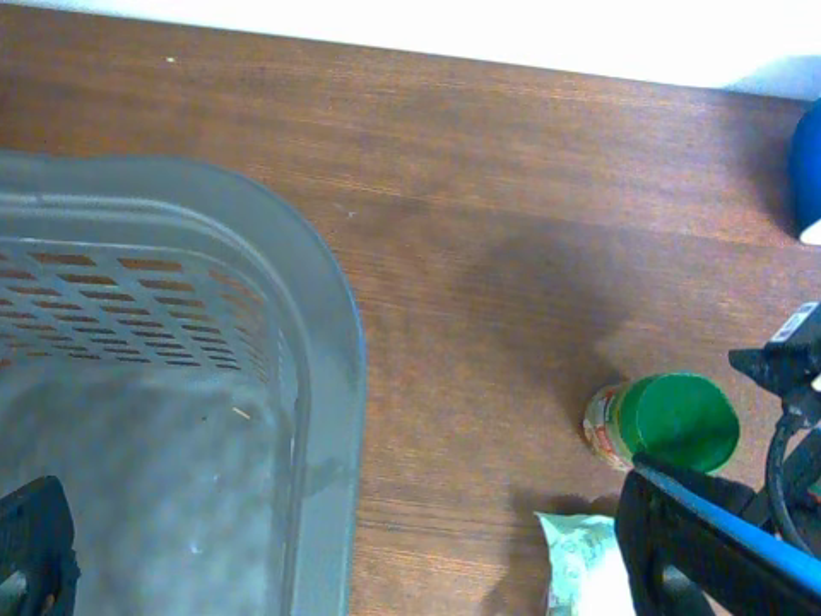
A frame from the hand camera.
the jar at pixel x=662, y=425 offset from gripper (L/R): 202 mm right
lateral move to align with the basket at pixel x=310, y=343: 11 mm left
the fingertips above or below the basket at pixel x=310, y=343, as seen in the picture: below
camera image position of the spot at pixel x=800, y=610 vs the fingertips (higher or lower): lower
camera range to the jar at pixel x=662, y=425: 353 mm
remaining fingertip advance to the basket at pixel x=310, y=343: 75 mm
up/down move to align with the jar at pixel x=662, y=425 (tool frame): 149 mm down
